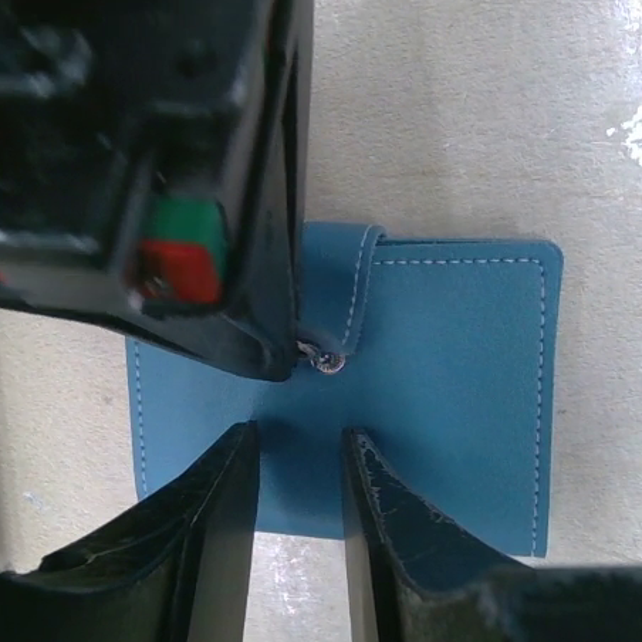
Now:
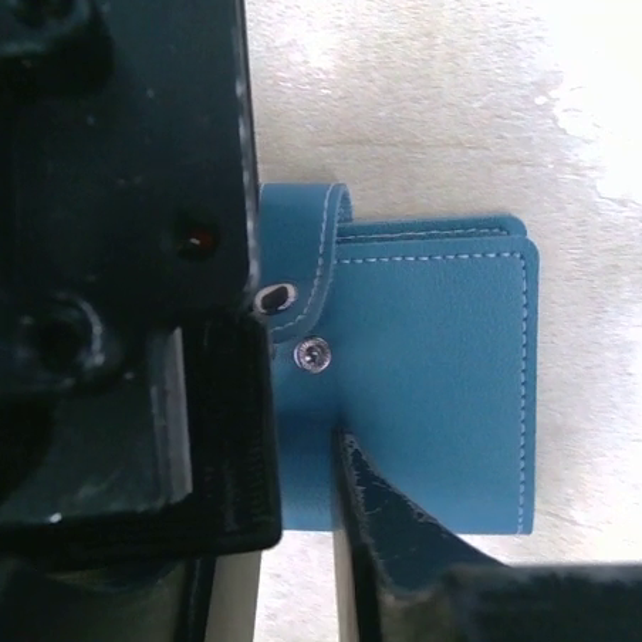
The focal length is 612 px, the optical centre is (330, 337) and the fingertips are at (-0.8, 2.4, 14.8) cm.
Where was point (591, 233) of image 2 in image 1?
out of view
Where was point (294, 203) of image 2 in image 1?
[337, 243]
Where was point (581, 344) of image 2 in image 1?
out of view
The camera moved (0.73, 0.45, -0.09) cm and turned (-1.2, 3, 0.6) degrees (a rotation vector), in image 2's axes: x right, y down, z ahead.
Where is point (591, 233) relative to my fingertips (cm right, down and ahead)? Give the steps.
Same point in image 1: out of view, so can't triangulate
Depth by eye ≈ 14.6 cm
Right of the camera = (x − centre x) × depth / focal length = (591 − 330) × 14.6 / 612 = 6.2 cm
Down from the camera = (y − centre y) × depth / focal length = (233 − 337) × 14.6 / 612 = -2.5 cm
Offset = (right, down, depth) − fingertips = (6.2, -2.5, 14.6) − (-0.8, 2.4, 14.8) = (7.0, -4.9, -0.2) cm
Between the fingers? no
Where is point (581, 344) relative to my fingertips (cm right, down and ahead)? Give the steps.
Same point in image 1: out of view, so can't triangulate
Depth by eye ≈ 15.1 cm
Right of the camera = (x − centre x) × depth / focal length = (581 − 330) × 15.1 / 612 = 6.2 cm
Down from the camera = (y − centre y) × depth / focal length = (344 − 337) × 15.1 / 612 = 0.2 cm
Offset = (right, down, depth) − fingertips = (6.2, 0.2, 15.1) − (-0.8, 2.4, 14.8) = (7.0, -2.2, 0.3) cm
Between the fingers? no
